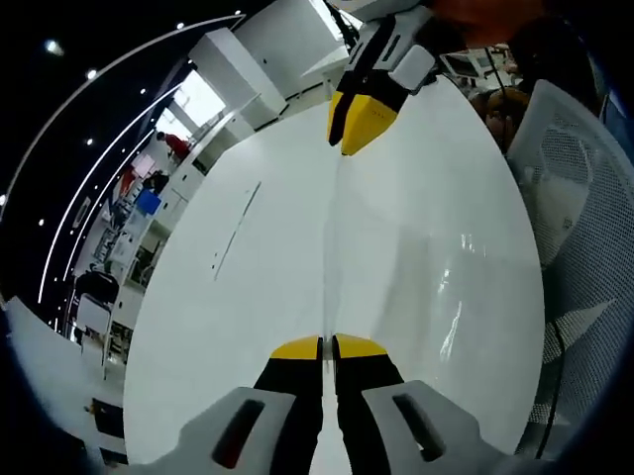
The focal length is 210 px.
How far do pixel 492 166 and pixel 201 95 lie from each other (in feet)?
19.303

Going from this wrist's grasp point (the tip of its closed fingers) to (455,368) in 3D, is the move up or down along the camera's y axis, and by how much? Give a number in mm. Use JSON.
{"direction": "down", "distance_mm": 85}

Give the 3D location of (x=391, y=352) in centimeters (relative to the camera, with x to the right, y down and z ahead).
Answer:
(7.7, 12.7, 19.4)

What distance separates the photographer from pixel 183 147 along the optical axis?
3.092 m

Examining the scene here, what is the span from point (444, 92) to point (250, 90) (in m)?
3.977

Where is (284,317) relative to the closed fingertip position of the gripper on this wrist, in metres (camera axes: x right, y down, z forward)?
(-0.051, 0.067, 0.162)

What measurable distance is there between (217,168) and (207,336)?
0.876 meters

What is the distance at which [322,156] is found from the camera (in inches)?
18.54

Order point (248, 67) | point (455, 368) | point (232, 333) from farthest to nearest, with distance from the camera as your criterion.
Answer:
1. point (248, 67)
2. point (232, 333)
3. point (455, 368)

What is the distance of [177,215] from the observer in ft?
6.054

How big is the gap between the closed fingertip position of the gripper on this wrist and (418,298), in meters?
0.145

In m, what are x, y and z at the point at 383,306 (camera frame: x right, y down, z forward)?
(0.074, 0.082, 0.229)

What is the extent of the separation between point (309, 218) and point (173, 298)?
48.8cm

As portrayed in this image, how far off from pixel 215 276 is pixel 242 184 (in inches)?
12.76

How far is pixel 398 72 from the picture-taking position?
0.093m

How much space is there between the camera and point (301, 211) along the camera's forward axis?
1.298 feet

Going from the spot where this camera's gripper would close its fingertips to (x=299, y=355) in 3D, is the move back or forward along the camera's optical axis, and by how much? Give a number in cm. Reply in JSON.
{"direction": "back", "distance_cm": 4.2}

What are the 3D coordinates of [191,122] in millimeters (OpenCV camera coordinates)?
(-3656, -3240, 4353)

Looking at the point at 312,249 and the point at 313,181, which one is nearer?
the point at 312,249

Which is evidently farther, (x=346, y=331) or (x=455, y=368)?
(x=346, y=331)

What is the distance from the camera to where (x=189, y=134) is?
463.8 centimetres

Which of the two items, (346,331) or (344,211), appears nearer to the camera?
(346,331)

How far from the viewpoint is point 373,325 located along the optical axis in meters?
0.222

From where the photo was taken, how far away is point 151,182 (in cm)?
289.0

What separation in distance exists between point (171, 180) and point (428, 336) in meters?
3.040

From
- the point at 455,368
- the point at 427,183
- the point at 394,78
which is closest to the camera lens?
the point at 394,78

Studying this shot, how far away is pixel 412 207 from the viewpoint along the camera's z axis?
0.921 feet
